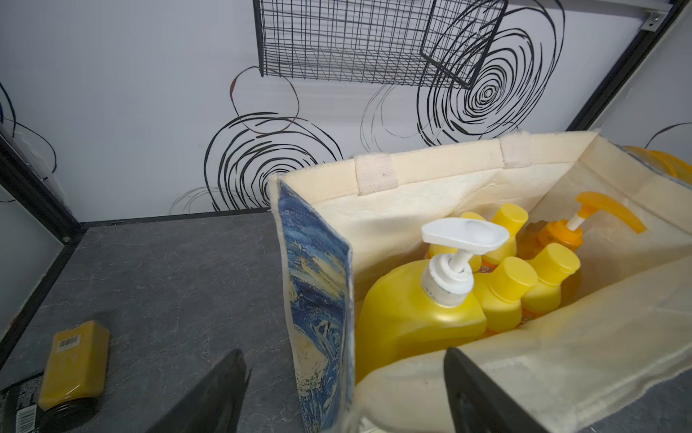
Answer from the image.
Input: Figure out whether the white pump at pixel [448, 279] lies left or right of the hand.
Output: Right.
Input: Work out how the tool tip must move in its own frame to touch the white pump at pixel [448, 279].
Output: 7.7 centimetres to the right; 2.9 centimetres down; 7.7 centimetres forward.
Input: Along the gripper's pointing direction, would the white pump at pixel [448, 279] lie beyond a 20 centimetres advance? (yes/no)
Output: No.
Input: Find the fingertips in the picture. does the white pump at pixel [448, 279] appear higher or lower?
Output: Higher.
